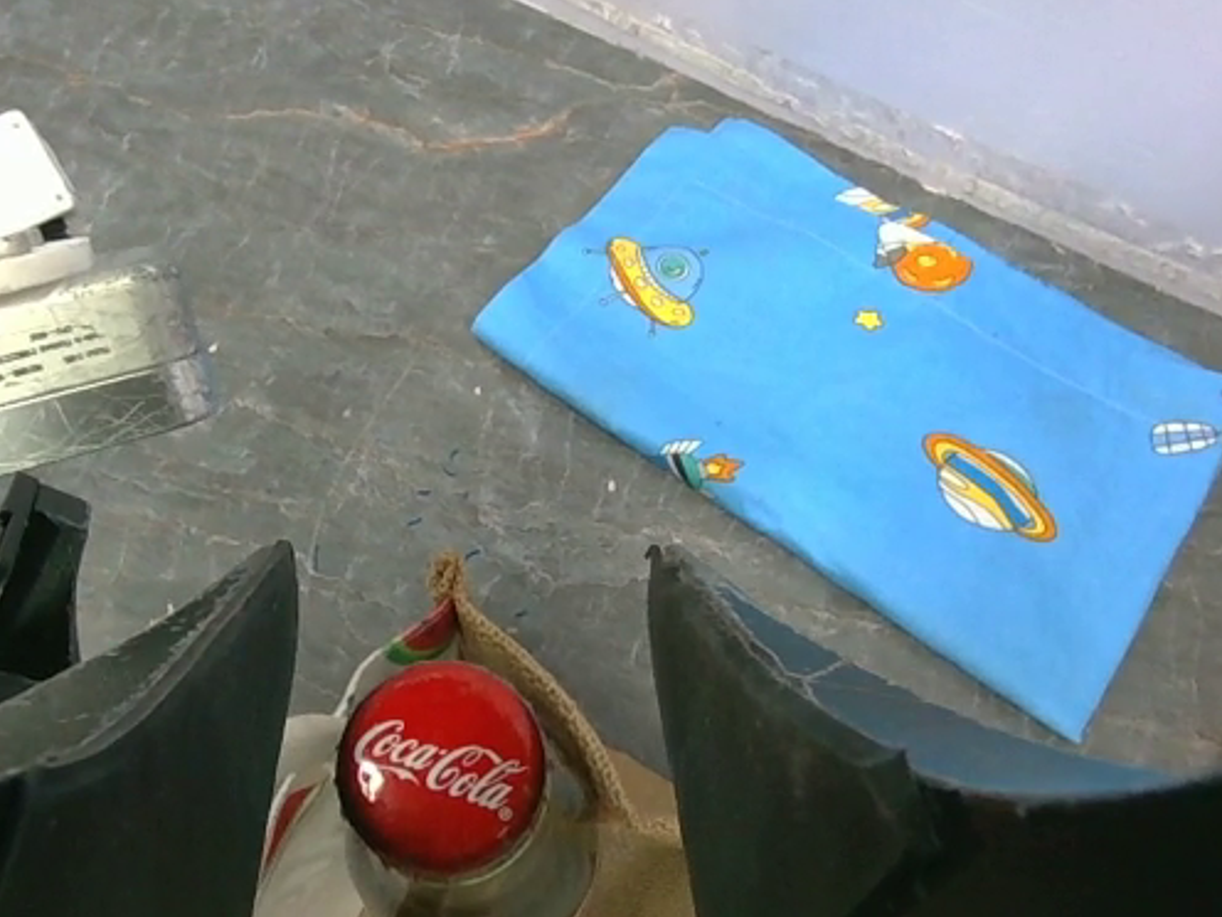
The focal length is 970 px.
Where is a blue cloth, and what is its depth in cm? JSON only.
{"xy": [878, 440], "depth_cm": 39.6}
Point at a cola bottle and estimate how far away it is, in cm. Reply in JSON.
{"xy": [442, 782], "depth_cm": 13.2}
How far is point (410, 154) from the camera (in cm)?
48.5
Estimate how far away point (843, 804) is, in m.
0.07
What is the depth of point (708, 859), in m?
0.11
